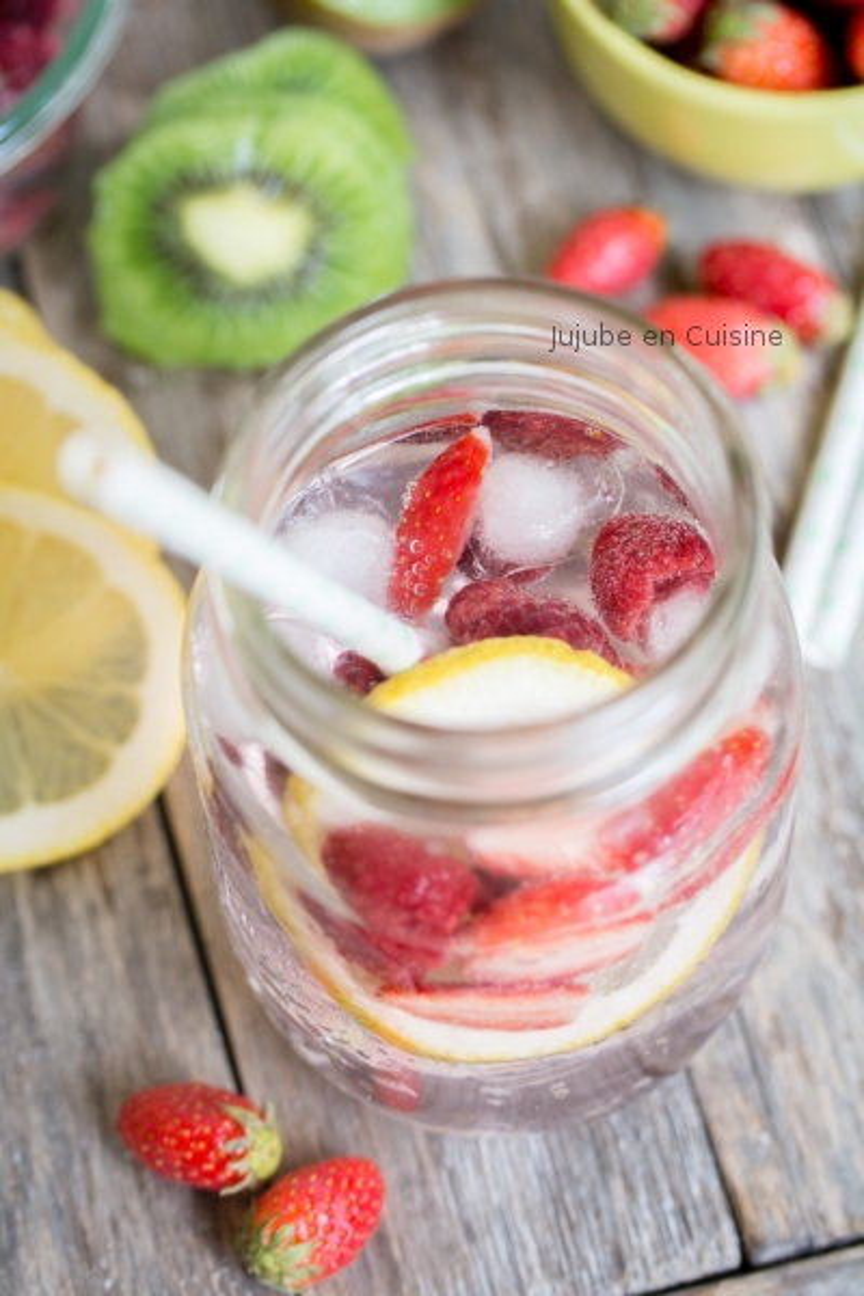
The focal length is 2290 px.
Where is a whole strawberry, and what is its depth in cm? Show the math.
Location: (201, 1137)
Opposite edges: (117, 1115), (279, 1156)
Span in the image = √((279 − 117)² + (1156 − 1115)²) = 167 px
Real span ≈ 2.4 cm
Distance from the camera = focal length × real span ÷ span in the image = 2290 × 2.4 ÷ 167 = 32.9 cm
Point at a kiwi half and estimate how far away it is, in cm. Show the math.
Location: (245, 234)
Opposite edges: (98, 286), (405, 178)
Span in the image = √((405 − 98)² + (286 − 178)²) = 325 px
Real span ≈ 5.9 cm
Distance from the camera = focal length × real span ÷ span in the image = 2290 × 5.9 ÷ 325 = 41.6 cm
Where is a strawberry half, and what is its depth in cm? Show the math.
Location: (437, 523)
Opposite edges: (400, 614), (478, 428)
Span in the image = √((478 − 400)² + (614 − 428)²) = 202 px
Real span ≈ 2.6 cm
Distance from the camera = focal length × real span ÷ span in the image = 2290 × 2.6 ÷ 202 = 29.5 cm
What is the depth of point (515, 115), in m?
0.438
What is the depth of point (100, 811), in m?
0.359
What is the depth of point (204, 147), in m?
0.410
